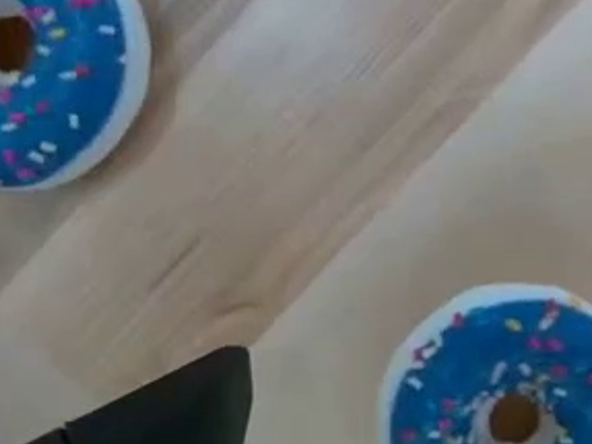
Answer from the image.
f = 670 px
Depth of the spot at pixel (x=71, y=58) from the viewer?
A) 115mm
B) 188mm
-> A)
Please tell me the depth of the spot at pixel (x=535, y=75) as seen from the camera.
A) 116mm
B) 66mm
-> A)
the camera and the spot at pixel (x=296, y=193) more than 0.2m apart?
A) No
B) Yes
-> A)
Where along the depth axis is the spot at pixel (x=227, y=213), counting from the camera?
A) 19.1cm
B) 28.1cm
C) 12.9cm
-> C)
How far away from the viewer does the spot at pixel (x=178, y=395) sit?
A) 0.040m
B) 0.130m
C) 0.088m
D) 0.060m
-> C)
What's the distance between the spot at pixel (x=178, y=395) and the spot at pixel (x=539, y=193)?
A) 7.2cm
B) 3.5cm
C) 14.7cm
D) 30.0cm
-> A)
